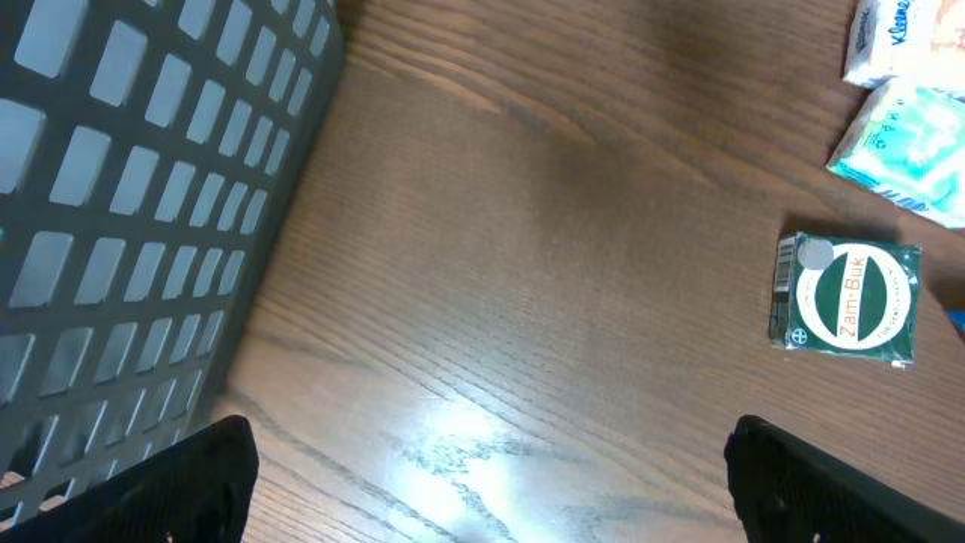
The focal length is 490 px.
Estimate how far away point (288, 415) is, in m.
0.319
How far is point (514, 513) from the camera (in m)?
0.297
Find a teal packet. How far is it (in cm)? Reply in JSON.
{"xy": [899, 153], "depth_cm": 25.2}
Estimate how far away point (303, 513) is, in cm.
31.4
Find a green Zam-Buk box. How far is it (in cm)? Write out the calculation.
Position in the image: (846, 279)
Edges: (839, 353), (853, 240)
Apparent size = √((853 − 839)² + (353 − 240)²) = 114 px
Real size ≈ 6.0 cm
Depth = focal length × real size ÷ apparent size = 490 × 6.0 ÷ 114 = 25.8 cm
